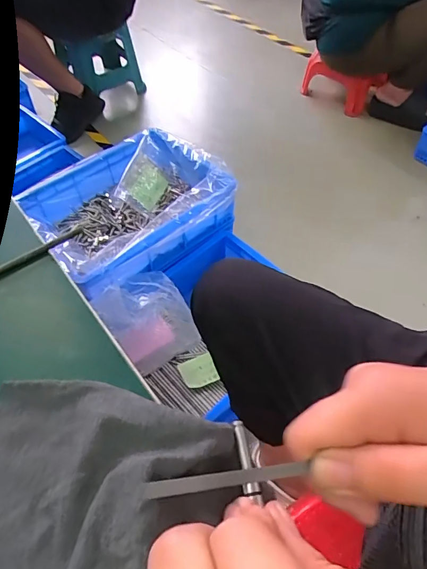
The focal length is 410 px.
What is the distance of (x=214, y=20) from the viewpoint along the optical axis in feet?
5.197

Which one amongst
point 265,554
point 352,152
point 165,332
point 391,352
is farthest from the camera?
point 352,152

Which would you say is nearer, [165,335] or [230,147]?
[165,335]

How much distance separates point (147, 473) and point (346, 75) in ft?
4.872

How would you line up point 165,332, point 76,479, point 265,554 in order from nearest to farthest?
point 265,554, point 76,479, point 165,332

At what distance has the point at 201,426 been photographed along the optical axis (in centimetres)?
15.5

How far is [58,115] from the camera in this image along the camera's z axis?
50.84 inches

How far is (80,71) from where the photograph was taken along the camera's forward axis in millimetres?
1327

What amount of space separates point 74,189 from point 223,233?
33.6cm

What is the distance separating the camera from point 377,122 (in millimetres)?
1426

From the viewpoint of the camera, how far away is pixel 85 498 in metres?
0.150

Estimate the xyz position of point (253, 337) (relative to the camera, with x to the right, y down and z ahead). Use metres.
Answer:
(0.045, 0.060, 0.458)

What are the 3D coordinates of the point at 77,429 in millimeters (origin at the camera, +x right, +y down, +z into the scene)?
(-55, 58, 165)

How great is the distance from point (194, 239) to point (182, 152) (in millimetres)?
207

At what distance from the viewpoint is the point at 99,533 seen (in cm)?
14.1

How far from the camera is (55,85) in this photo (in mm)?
1220

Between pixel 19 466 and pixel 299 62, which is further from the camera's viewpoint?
pixel 299 62

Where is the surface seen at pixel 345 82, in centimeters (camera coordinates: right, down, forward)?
(44.3, -67.8, 137.3)

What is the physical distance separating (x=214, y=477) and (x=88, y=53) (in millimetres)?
1475

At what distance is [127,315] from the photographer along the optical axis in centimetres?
69.6

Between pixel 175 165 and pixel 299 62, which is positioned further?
pixel 299 62

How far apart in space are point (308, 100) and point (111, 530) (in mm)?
1479

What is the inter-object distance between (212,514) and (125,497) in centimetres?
3.1
